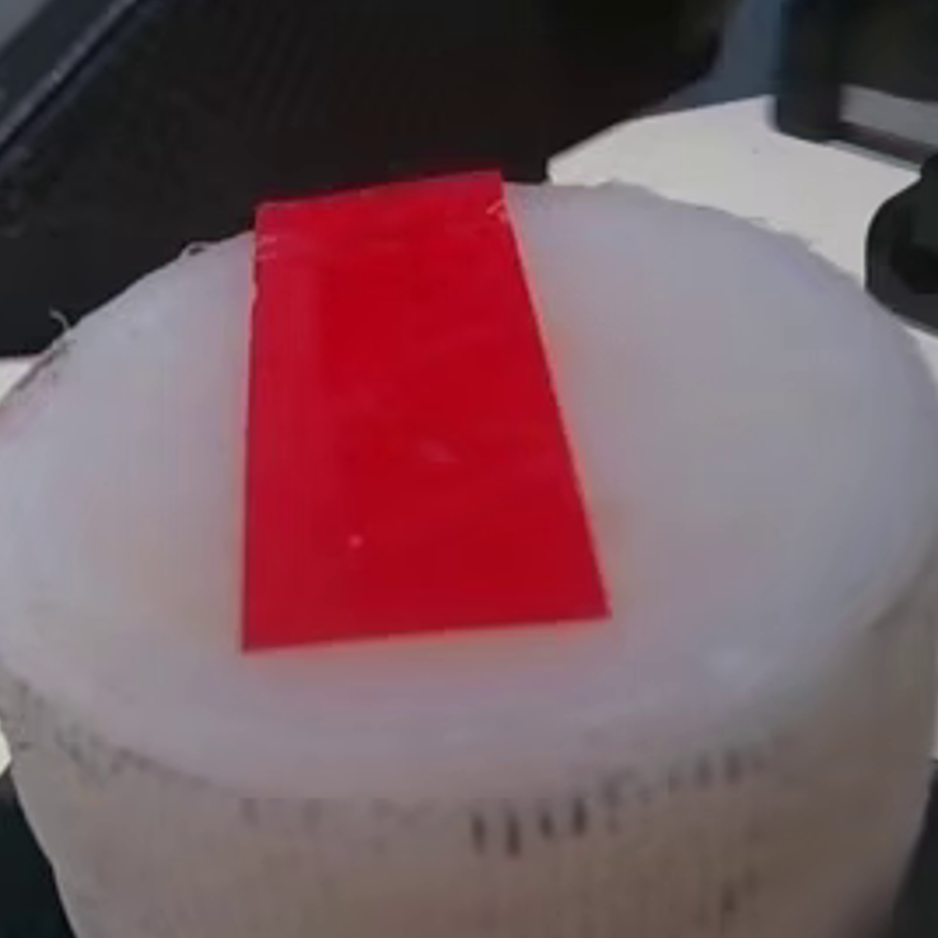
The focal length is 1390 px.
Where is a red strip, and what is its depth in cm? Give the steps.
Location: (414, 488)
Endpoints: (250, 423), (553, 395)
Span in pixels = √((553 − 250)² + (423 − 395)²) = 304 px
Physical span ≈ 1.3 cm
Depth = focal length × physical span ÷ span in pixels = 1390 × 1.3 ÷ 304 = 5.9 cm
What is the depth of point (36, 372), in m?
0.07
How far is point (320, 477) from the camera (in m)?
0.06
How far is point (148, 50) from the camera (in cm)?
7.5
